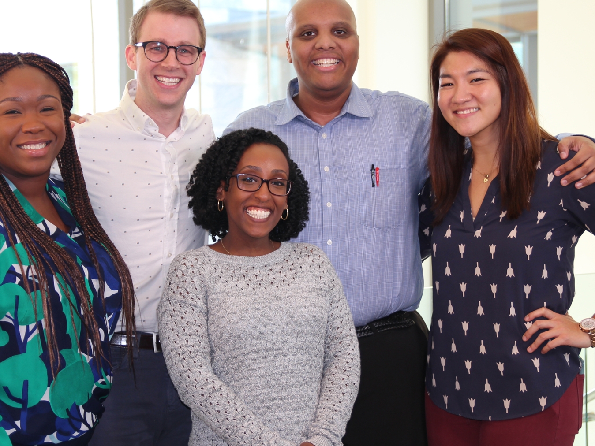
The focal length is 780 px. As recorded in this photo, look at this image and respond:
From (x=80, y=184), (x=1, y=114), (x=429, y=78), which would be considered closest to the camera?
(x=1, y=114)

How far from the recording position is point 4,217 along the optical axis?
4.83ft

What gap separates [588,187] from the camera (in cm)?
183

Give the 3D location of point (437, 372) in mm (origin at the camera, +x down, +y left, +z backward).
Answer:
(381, -357, -1991)

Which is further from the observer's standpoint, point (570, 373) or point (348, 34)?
point (348, 34)

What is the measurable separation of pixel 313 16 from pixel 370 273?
795 mm

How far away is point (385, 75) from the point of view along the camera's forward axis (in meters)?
5.94

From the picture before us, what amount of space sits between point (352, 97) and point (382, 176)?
0.27m

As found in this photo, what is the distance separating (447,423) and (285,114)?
0.98 metres

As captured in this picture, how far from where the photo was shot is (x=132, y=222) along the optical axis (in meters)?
2.08

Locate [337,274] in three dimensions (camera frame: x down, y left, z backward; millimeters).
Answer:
(136, -104, -2046)

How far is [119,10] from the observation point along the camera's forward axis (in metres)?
5.63

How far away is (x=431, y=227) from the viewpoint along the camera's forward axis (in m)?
2.17

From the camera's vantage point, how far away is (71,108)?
174 centimetres

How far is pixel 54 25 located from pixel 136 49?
3.65 m

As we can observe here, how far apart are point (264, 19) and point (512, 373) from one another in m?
4.74

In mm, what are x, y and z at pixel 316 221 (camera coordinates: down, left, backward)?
(-6, -54, -2219)

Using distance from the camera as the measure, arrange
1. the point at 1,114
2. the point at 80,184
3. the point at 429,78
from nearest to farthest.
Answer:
the point at 1,114 → the point at 80,184 → the point at 429,78

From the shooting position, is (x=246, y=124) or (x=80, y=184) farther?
(x=246, y=124)

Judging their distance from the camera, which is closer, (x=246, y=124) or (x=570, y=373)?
(x=570, y=373)

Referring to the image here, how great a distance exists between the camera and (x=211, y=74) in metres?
5.96

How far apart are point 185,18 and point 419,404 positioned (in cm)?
126

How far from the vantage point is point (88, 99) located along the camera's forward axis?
555 cm
